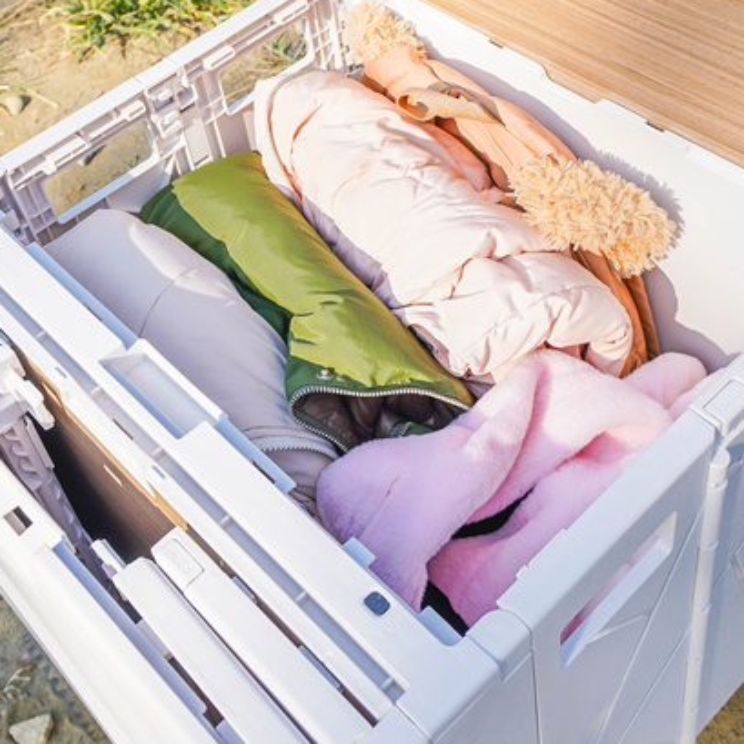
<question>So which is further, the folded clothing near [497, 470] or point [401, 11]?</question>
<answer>Point [401, 11], I'd say.</answer>
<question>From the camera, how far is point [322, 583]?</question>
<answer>Close to 73.1 centimeters.</answer>
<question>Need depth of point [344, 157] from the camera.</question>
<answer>Depth: 107.2 centimeters.</answer>
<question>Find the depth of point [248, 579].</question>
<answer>74.6 centimeters.</answer>
